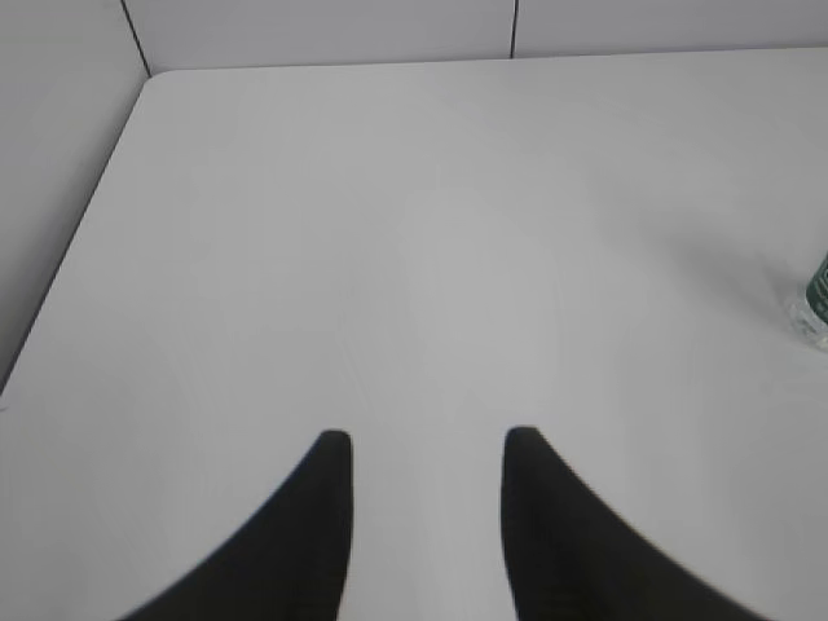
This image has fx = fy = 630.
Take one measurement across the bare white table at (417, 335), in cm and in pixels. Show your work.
Actual size ~ 53.6 cm
Opposite edges: (31, 335), (797, 335)
Apparent size = 797 - 31 = 766 px
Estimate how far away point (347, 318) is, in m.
0.460
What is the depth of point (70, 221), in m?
0.567
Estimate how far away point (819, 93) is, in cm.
62.8
